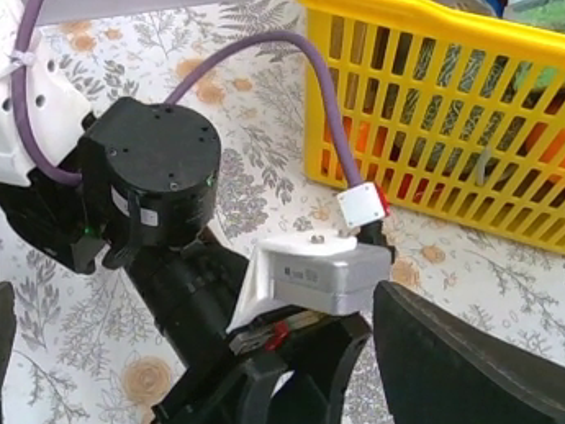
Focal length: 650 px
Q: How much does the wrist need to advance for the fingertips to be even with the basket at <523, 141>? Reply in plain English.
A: Only counting the approach direction, the basket at <523, 141> is forward of the fingertip plane by 0.265 m.
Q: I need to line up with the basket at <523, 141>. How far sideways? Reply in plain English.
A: The lateral shift required before the jaws line up with the basket at <523, 141> is 0.242 m right.
